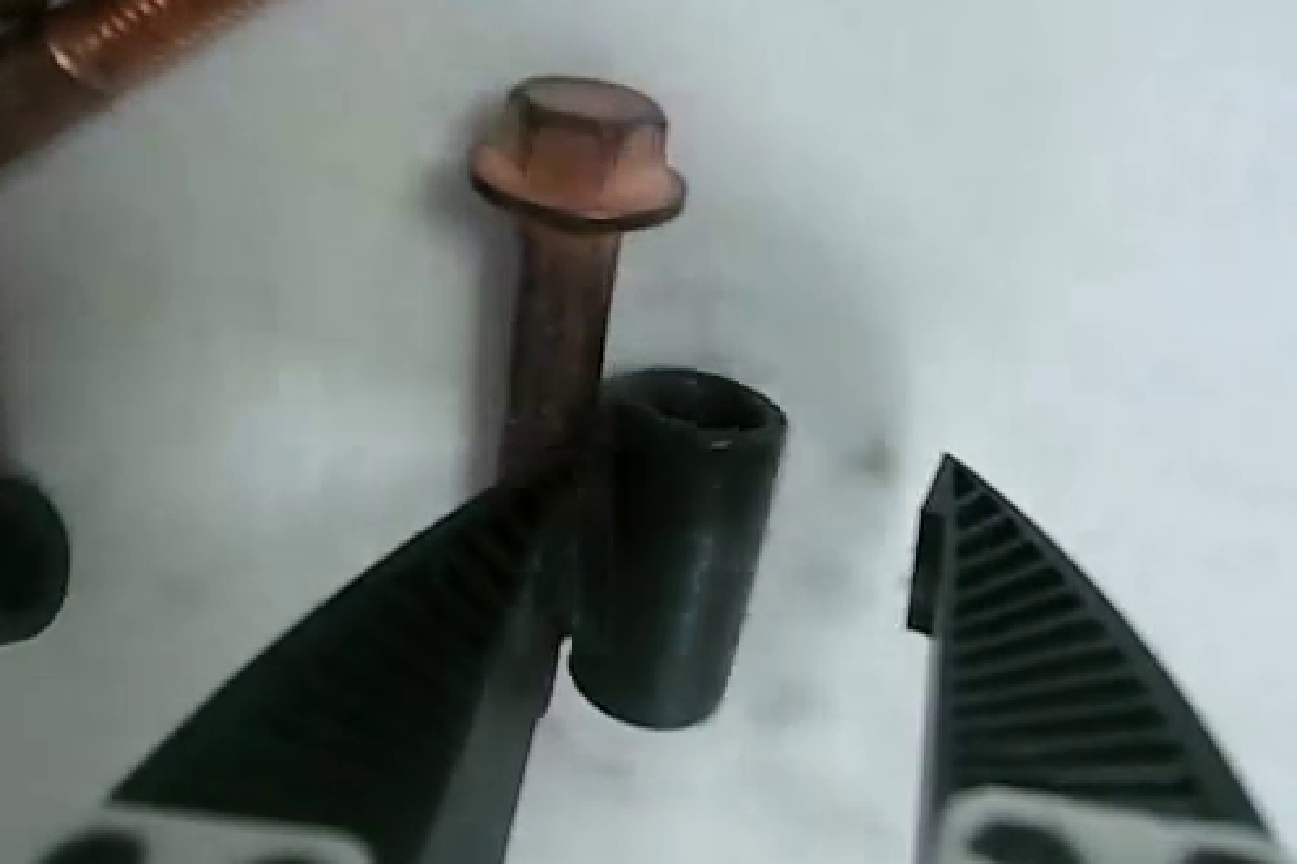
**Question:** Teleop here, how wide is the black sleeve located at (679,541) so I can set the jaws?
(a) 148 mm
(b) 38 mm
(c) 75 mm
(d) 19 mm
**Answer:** d

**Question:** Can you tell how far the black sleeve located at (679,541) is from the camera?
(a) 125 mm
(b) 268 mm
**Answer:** a

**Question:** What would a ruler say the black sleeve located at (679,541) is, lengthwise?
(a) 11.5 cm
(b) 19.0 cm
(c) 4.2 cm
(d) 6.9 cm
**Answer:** c

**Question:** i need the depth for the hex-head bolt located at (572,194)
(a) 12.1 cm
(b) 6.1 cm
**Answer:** a

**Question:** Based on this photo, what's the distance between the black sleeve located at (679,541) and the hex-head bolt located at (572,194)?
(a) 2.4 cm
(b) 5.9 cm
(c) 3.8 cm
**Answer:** c

